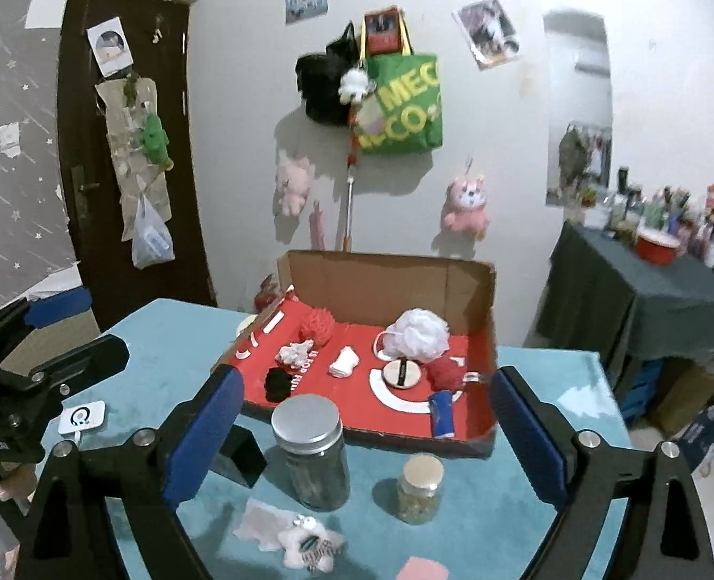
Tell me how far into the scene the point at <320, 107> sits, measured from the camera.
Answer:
approx. 108.8 cm
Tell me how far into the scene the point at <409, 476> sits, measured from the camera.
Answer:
approx. 24.0 cm
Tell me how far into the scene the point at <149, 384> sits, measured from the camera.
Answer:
approx. 44.4 cm
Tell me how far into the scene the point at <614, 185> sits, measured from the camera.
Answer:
approx. 98.9 cm
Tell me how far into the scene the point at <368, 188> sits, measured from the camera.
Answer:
approx. 134.3 cm
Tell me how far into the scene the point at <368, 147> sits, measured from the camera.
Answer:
approx. 110.8 cm
